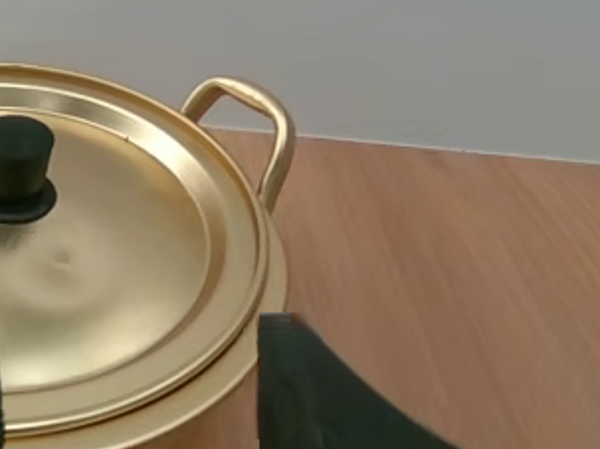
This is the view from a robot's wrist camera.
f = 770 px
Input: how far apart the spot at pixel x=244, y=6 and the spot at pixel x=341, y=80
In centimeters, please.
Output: Roughly 7.3 cm in a straight line.
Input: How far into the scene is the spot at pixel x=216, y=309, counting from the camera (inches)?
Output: Its depth is about 8.7 in.
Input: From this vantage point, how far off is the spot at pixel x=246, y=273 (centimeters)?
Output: 23.6 cm from the camera.
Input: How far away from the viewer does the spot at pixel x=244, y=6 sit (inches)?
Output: Estimated at 15.7 in.
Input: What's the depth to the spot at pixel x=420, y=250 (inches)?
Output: 15.2 in from the camera.
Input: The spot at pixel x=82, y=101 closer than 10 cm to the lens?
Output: no
